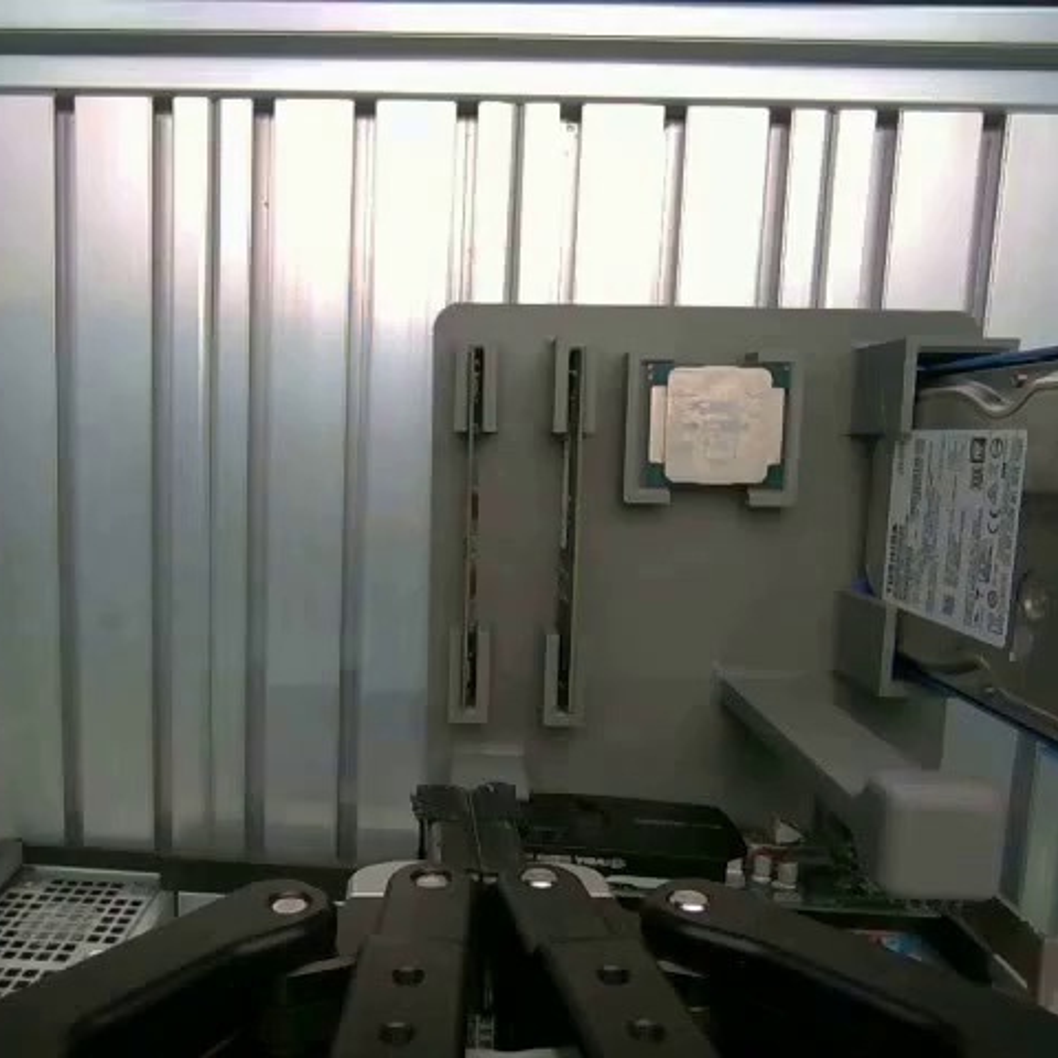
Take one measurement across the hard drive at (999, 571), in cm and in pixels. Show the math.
Physical size ≈ 10.7 cm
Opposite edges: (999, 353), (999, 710)
Apparent size = 710 − 353 = 357 px
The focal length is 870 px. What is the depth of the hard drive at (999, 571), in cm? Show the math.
Distance from the camera = focal length × physical size / apparent size = 870 × 10.7 / 357 = 26.1 cm
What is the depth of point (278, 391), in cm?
35.0
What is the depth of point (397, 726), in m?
0.360
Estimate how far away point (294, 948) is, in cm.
9.4
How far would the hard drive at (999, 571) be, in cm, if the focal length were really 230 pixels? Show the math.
Distance from the camera = focal length × physical size / apparent size = 230 × 10.7 / 357 = 6.9 cm
